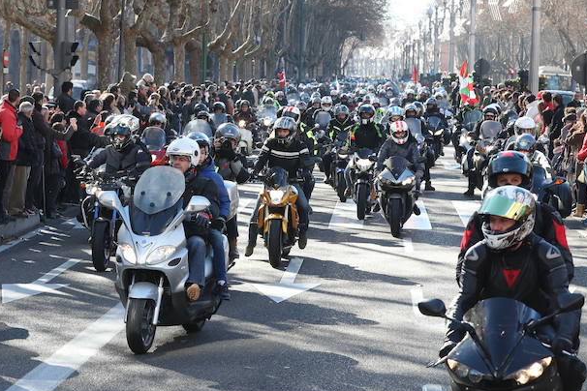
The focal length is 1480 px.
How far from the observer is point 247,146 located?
1011 inches

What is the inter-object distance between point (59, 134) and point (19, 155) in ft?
5.24

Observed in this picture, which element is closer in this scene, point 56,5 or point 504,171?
point 504,171

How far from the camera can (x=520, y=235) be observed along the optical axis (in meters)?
6.52

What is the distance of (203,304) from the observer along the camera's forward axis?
10641mm

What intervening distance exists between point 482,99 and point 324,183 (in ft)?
47.2

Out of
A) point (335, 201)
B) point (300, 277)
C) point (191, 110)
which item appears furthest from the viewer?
point (191, 110)

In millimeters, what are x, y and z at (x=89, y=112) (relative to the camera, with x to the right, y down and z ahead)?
(-3080, -1252, 22302)

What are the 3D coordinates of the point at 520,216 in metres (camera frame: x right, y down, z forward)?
(0.98, 0.09, 6.46)

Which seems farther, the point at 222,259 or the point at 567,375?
the point at 222,259

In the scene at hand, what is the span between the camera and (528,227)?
653cm

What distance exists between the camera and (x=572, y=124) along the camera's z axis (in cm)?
2353

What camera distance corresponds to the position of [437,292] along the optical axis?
13.6 metres

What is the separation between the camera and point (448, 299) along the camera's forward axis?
13.2 metres

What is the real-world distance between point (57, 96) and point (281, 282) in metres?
12.6

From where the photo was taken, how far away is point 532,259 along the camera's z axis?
6.69m

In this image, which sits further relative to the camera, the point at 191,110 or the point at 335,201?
the point at 191,110

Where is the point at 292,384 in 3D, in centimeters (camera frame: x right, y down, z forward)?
(-1, 117, 918)

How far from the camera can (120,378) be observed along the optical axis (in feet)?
30.4

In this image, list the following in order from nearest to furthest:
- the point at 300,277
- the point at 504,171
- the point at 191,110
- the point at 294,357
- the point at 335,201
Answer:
the point at 504,171
the point at 294,357
the point at 300,277
the point at 335,201
the point at 191,110

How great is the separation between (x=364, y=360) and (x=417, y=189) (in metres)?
9.57

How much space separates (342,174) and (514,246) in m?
17.8

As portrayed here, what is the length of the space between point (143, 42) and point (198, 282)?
41920 mm
